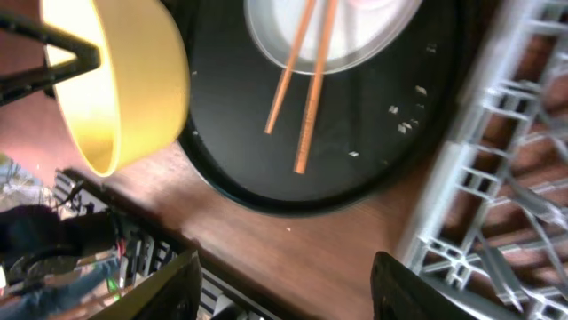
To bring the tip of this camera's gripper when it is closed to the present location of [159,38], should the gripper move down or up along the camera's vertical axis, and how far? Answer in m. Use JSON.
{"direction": "up", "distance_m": 0.100}

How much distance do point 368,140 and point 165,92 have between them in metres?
0.201

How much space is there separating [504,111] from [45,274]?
528 millimetres

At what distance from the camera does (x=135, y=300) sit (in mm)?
61

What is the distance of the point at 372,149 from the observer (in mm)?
288

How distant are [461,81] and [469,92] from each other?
3.1 cm

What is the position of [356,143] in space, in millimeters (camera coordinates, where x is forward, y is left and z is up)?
(296, -77, 16)

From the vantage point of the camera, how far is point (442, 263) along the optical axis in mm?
252

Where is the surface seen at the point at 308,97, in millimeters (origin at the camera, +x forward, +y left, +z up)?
(318, -30, 68)

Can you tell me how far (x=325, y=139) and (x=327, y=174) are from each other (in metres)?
0.038

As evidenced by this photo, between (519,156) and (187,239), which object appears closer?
(519,156)

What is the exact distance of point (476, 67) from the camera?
9.16 inches

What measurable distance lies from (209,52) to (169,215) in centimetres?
24.6

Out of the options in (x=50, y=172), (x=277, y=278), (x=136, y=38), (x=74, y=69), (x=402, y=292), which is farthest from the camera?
(x=50, y=172)

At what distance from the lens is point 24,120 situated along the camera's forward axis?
0.647 meters

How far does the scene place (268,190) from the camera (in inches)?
13.69

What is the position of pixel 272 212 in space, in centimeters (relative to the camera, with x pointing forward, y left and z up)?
(32.5, 1.1, -6.0)

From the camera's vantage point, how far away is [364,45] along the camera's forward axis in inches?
11.20

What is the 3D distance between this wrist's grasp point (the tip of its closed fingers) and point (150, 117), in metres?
0.112

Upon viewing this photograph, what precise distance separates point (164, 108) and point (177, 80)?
0.018 meters

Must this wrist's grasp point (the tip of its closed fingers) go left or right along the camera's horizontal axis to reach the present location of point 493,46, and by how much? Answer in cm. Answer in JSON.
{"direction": "right", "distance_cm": 14.0}

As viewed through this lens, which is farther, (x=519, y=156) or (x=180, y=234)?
(x=180, y=234)

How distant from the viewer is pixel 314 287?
1.079 feet

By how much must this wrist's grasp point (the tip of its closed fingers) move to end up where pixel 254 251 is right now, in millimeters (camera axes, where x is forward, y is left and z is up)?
(272, 35, -82)

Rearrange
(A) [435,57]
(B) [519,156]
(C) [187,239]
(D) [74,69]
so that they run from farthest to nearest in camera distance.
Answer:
(C) [187,239], (A) [435,57], (B) [519,156], (D) [74,69]

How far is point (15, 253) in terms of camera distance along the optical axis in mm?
322

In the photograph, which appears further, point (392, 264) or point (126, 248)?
point (126, 248)
